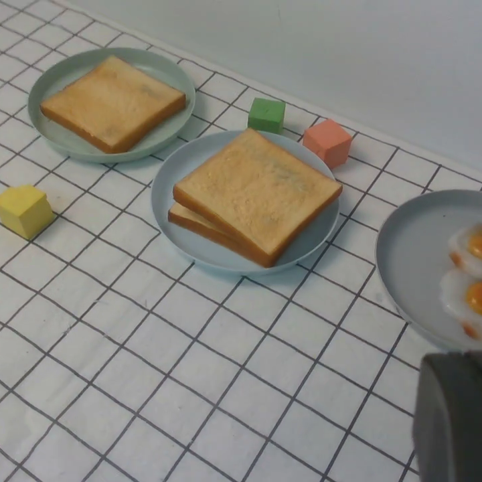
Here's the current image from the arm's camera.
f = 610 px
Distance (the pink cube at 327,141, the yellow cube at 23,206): 31 cm
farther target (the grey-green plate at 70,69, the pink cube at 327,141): The grey-green plate
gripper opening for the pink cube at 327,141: 5 cm
